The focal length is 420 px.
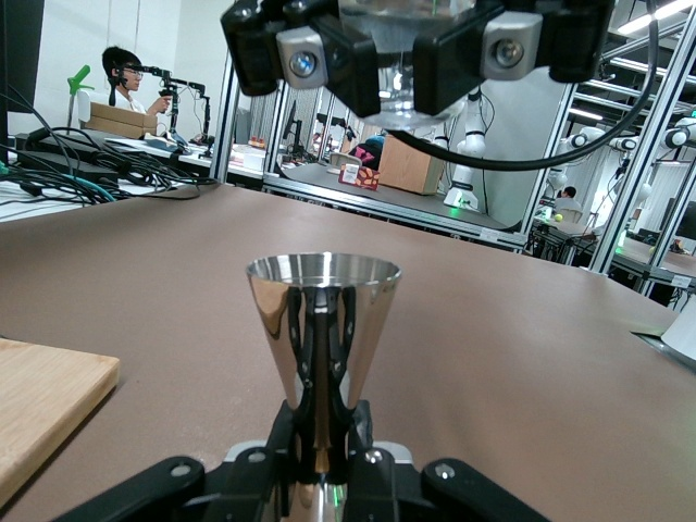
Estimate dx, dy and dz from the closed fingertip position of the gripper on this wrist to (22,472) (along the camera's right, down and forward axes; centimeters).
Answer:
(-13.9, 3.1, 2.5)

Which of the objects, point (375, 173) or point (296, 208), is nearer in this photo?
point (296, 208)

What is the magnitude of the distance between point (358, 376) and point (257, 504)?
43 millimetres

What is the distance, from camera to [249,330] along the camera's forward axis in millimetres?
400

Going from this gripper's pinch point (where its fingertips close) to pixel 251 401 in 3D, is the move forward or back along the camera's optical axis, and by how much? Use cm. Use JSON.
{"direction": "forward", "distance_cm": 13.2}

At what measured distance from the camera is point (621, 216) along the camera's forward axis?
1228mm

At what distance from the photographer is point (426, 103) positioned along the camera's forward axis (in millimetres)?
196

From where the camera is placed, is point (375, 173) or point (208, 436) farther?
point (375, 173)

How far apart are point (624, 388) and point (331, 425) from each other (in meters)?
0.477

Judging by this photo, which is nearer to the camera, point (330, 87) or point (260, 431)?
point (330, 87)

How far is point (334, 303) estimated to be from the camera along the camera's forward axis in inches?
4.22

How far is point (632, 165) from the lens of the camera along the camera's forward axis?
1.207 metres

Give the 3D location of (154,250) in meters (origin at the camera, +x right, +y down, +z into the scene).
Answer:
(-0.259, -0.020, 0.553)

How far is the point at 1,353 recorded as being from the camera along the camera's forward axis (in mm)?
254

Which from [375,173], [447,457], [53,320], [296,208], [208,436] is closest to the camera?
[208,436]

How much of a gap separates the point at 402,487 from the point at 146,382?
238 mm

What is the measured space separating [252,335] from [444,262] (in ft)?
1.996

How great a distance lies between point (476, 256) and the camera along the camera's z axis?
1.099 meters

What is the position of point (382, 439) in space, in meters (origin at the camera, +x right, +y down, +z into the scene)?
(0.021, 0.120, 0.289)

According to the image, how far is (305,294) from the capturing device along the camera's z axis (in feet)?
0.348

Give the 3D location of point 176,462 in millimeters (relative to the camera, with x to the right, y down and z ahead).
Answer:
(-46, 52, 111)

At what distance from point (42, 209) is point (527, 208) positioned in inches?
70.36

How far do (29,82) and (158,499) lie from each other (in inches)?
44.23

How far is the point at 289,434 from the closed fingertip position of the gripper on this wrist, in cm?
3.3

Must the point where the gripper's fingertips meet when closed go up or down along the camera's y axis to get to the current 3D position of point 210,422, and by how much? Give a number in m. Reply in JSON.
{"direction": "down", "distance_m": 0.038}

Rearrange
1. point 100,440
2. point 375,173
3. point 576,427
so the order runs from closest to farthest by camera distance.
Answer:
point 100,440 → point 576,427 → point 375,173

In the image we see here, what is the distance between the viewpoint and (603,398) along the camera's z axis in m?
0.433
